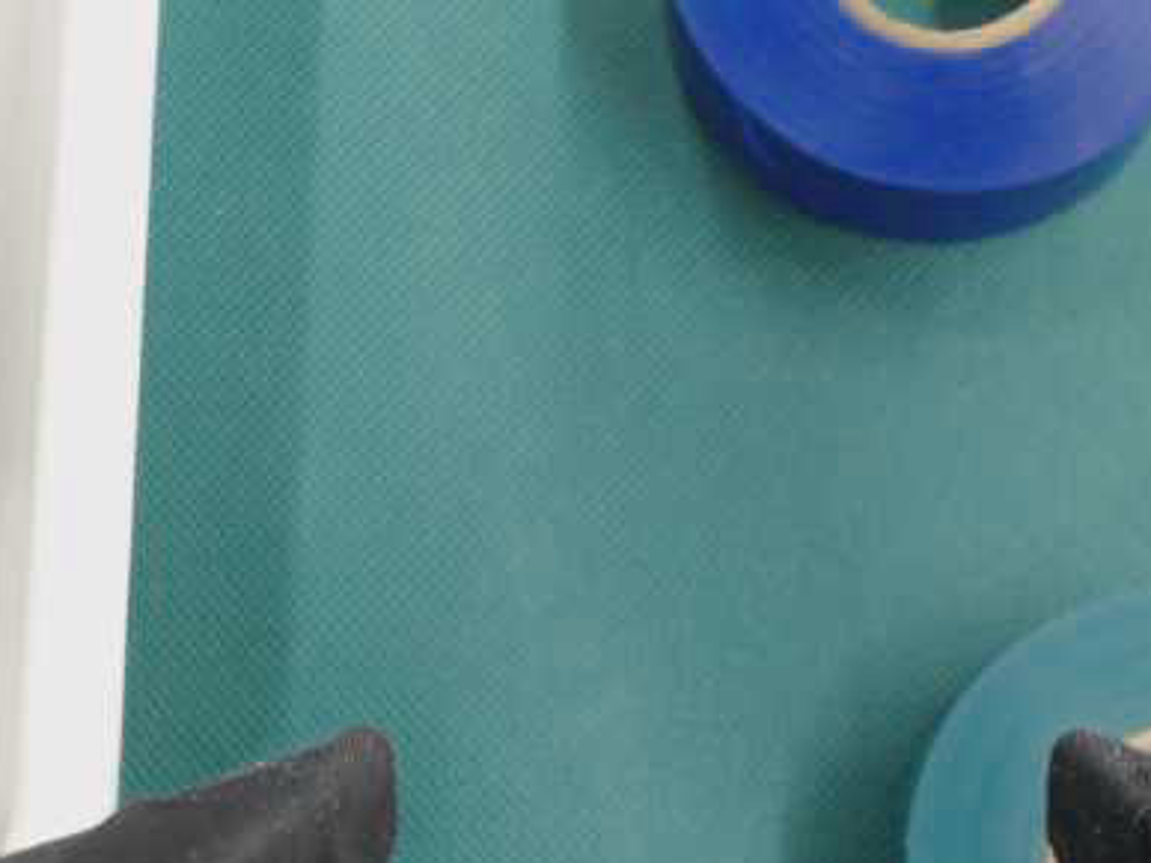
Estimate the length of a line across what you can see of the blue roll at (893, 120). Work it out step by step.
Actual size: about 5.8 cm
Opposite edges: (703, 120), (1149, 120)
Size in pixels = 1149 - 703 = 446 px
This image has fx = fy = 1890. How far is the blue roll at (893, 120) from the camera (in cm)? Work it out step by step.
Distance = focal length * actual size / size in pixels = 1890 * 5.8 / 446 = 24.6 cm
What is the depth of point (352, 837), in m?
0.153
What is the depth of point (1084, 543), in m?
0.252
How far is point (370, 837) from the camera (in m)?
0.158
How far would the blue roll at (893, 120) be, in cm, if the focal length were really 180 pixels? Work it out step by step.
Distance = focal length * actual size / size in pixels = 180 * 5.8 / 446 = 2.3 cm
